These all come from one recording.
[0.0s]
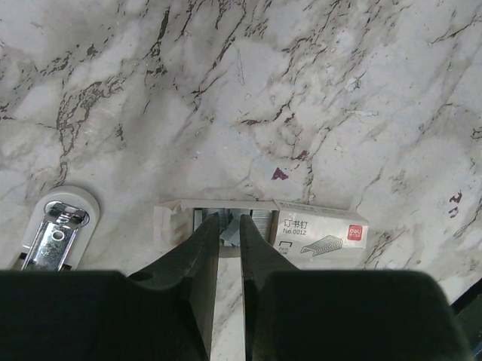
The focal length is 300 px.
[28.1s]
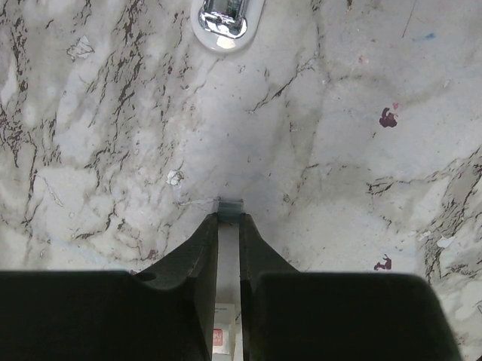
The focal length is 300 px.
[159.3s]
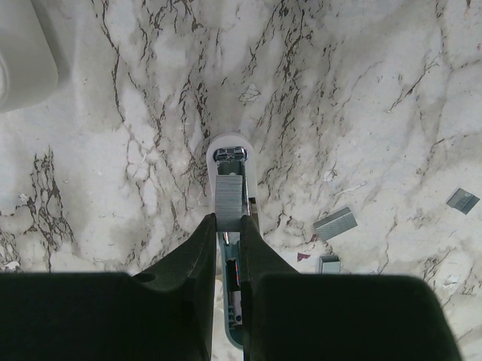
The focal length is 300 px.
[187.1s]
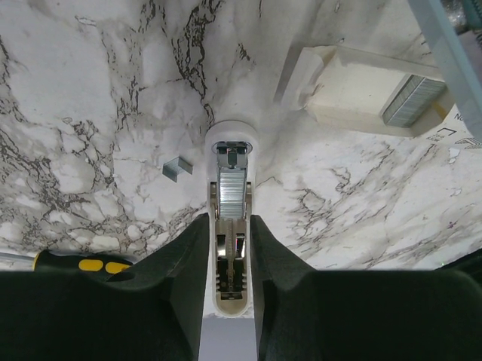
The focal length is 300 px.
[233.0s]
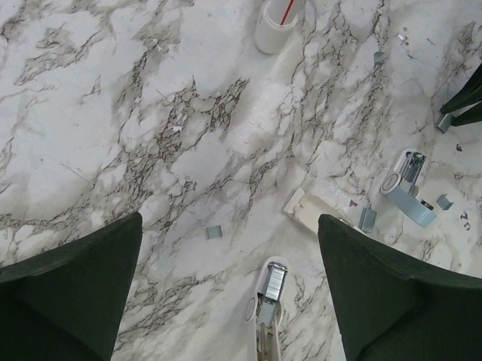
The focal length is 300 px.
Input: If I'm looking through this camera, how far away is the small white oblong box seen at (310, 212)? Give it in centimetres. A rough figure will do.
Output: 29 cm
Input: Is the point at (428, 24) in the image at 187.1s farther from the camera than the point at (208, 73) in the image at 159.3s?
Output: Nope
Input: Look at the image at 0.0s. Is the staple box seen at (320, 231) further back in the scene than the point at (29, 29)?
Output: Yep
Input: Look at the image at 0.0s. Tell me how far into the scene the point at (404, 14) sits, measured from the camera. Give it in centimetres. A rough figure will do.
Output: 15 cm
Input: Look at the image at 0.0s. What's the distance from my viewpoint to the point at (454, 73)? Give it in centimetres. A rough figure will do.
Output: 17 cm
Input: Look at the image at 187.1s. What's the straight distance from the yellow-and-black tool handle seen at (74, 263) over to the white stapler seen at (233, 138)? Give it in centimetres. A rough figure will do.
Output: 20 cm
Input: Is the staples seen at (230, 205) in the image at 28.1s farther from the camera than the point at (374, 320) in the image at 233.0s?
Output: Yep
